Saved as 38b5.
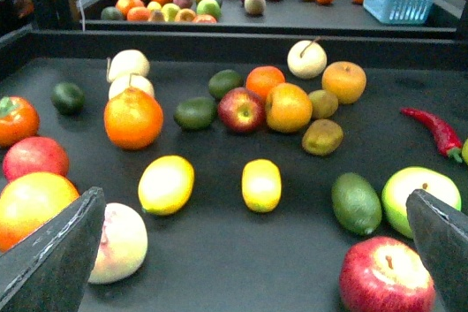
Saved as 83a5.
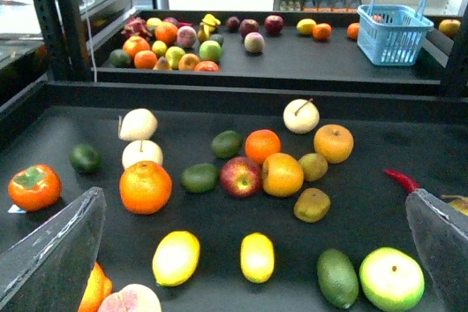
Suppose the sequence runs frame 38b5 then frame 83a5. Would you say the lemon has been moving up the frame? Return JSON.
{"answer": "no"}
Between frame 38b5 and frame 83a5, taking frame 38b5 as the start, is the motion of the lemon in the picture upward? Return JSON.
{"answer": "no"}
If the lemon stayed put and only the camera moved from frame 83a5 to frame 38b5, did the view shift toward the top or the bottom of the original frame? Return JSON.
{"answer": "the bottom"}
